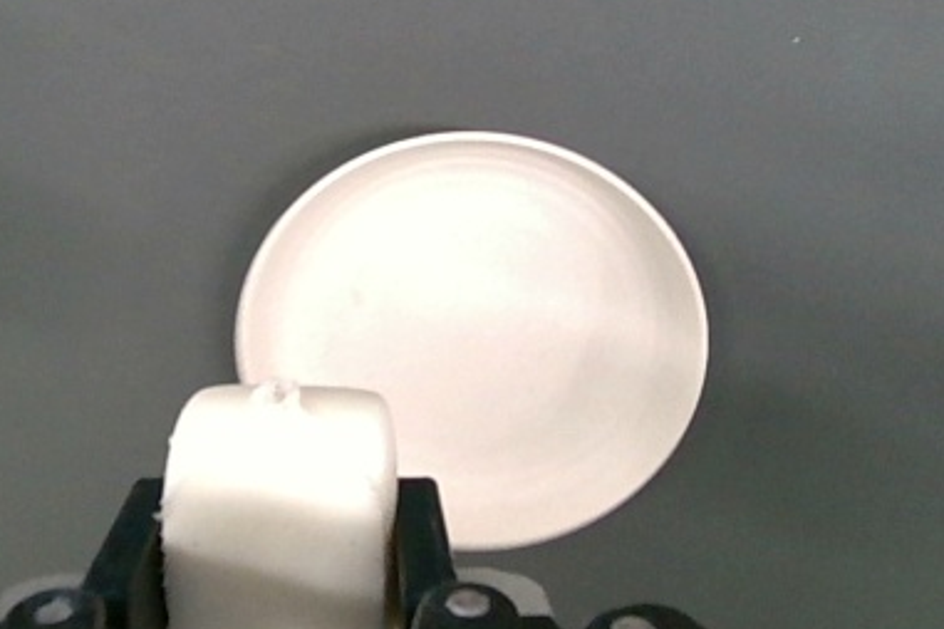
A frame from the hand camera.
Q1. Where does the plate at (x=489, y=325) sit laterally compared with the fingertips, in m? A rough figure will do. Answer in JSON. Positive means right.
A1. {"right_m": 0.07}

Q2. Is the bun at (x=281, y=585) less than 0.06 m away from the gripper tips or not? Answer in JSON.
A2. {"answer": true}

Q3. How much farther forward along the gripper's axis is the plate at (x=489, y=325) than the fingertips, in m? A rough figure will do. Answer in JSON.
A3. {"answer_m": 0.26}

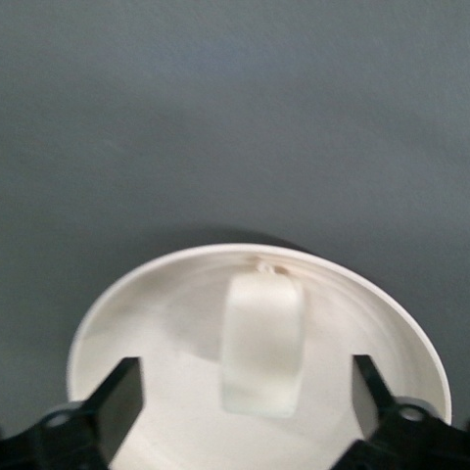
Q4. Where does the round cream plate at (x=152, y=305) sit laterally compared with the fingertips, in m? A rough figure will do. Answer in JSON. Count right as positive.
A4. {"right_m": -0.05}

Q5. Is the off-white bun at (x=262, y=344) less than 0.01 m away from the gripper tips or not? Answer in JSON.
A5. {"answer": false}

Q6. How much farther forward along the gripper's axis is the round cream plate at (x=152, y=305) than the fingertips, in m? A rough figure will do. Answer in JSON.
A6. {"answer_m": 0.04}

